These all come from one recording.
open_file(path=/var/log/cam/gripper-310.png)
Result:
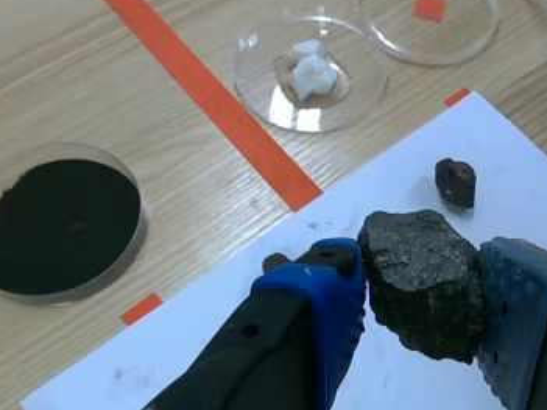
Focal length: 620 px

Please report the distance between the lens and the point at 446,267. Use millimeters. About 138 millimetres.
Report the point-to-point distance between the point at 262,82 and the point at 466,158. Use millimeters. About 129 millimetres.
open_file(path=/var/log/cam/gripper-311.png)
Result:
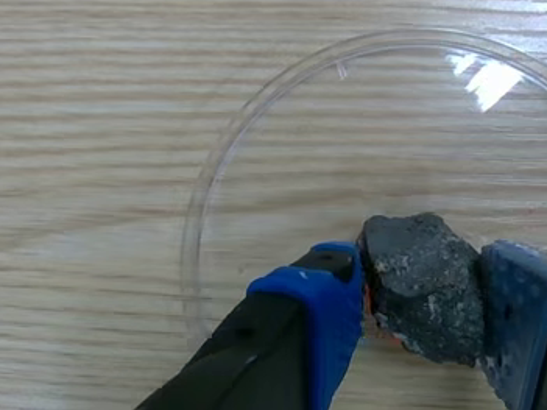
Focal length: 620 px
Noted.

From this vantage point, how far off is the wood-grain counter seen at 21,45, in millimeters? About 138 millimetres.
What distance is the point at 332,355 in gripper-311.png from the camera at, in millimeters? About 123 millimetres.
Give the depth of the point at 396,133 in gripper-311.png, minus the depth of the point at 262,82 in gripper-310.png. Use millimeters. -256 millimetres.
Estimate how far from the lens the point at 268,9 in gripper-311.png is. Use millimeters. About 130 millimetres.
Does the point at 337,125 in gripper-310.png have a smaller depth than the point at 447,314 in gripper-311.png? No.
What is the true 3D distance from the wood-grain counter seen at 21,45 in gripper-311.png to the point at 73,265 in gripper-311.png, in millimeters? About 46 millimetres.
